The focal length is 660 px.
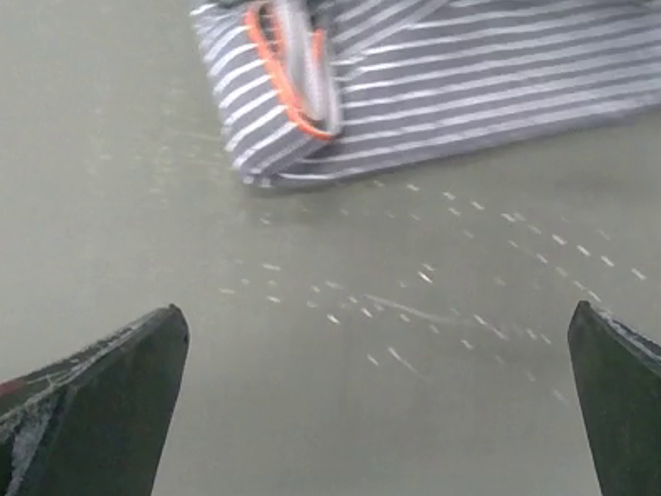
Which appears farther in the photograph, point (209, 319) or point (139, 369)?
point (209, 319)

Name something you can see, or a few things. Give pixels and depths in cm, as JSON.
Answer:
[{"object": "grey worktop", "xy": [411, 485], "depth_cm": 26.7}, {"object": "underwear", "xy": [509, 60], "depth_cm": 25.5}]

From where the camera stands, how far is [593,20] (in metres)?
0.256

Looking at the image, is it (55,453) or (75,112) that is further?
(75,112)

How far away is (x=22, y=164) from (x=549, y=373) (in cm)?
22.8

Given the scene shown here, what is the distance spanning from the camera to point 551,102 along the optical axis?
0.865 feet

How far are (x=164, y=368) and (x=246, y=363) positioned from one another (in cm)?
12.6

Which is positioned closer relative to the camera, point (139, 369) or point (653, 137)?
point (139, 369)

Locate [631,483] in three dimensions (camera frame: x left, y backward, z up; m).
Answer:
(-0.054, -0.112, -0.042)

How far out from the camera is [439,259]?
0.269 metres

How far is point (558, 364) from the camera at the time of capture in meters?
0.270

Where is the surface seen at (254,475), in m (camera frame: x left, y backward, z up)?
(0.030, -0.265, -0.090)

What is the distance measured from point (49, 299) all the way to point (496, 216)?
181 millimetres

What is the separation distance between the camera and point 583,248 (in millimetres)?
271

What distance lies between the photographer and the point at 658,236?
0.896 feet

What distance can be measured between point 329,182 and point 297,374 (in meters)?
0.078

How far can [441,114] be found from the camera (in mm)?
254

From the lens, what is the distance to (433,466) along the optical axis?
267 mm
